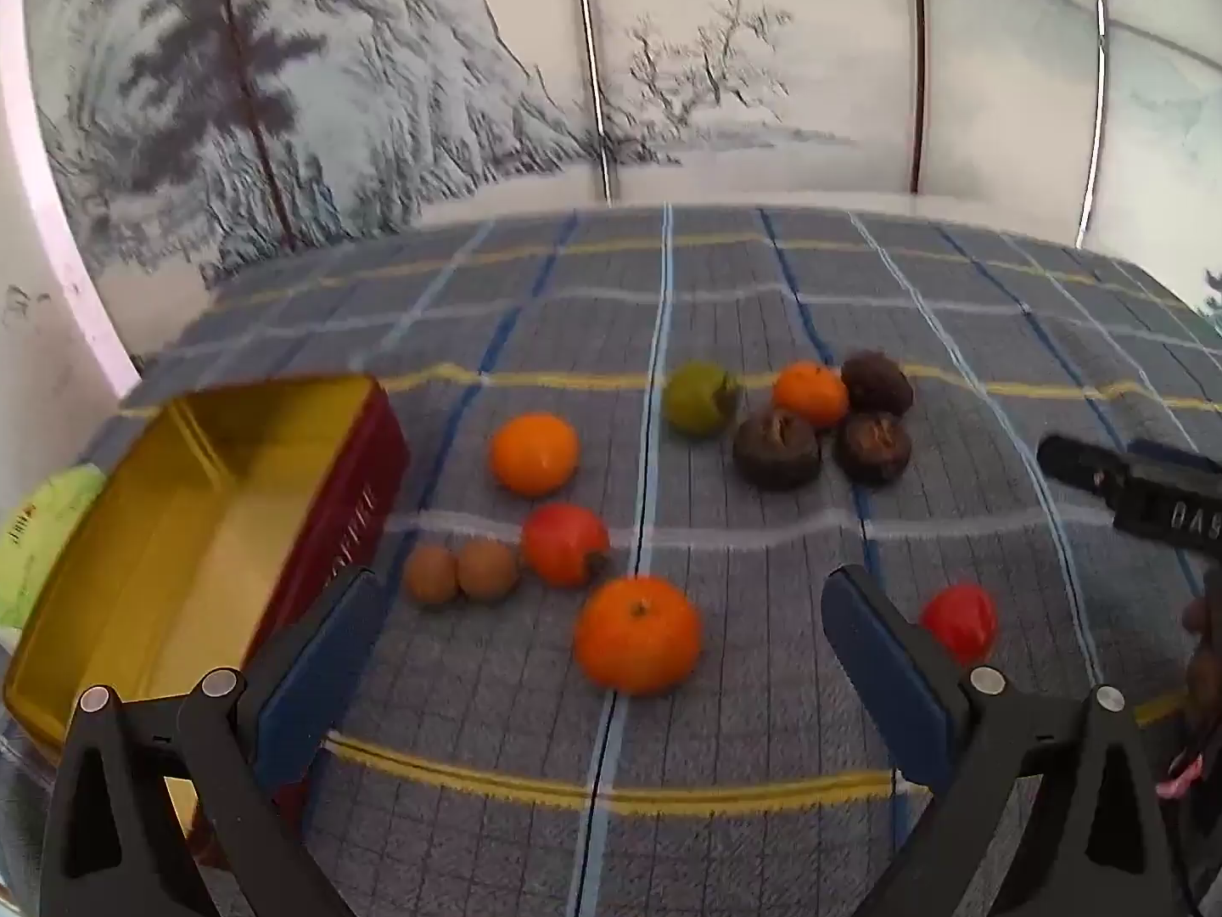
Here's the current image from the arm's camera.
To get the green fruit @ (702, 390) onto the red fruit @ (961, 613), is the required image direction down or up? down
If the robot picked up the red fruit @ (961, 613), which horizontal direction would it need to carry it to reach the green fruit @ (702, 390)? left
Is the green fruit @ (702, 390) farther from the camera than the red fruit @ (961, 613)? Answer farther if so, closer if not. farther
The green fruit @ (702, 390) narrower than 7.4 cm? (yes/no) yes
